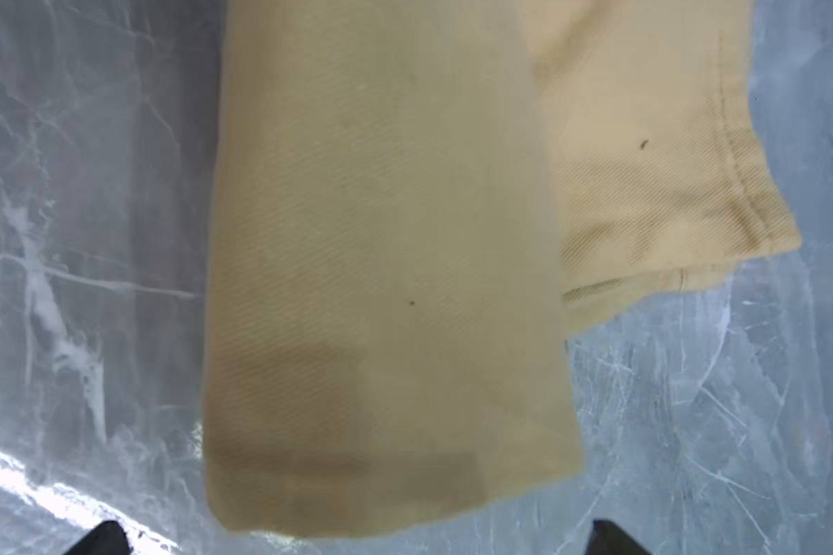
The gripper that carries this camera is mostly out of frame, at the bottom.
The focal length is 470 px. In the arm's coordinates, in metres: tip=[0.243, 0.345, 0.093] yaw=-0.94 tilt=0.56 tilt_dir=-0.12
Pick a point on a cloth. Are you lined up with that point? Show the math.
Cloth: at (585, 25)
Where the gripper would land: (275, 419)
Offset right in the picture ≈ 0.129 m
Offset up in the picture ≈ 0.143 m
Picture right, in the arm's axes = (cos(yaw), sin(yaw)) = (cos(-0.94), sin(-0.94)) = (0.590, -0.808)
Picture up, in the arm's axes = (-sin(yaw), cos(yaw)) = (0.808, 0.590)
Move = offset right × picture right + offset up × picture up = 0.129 × (0.590, -0.808) + 0.143 × (0.808, 0.590) = (0.192, -0.020) m
Goal = tip + move = (0.243, 0.345) + (0.192, -0.020) = (0.435, 0.325) m
Length of the move = √(0.192² + (-0.020)²) = 0.193 m
Lined up (within 0.02 m)? 0.193 ≥ 0.02, so no
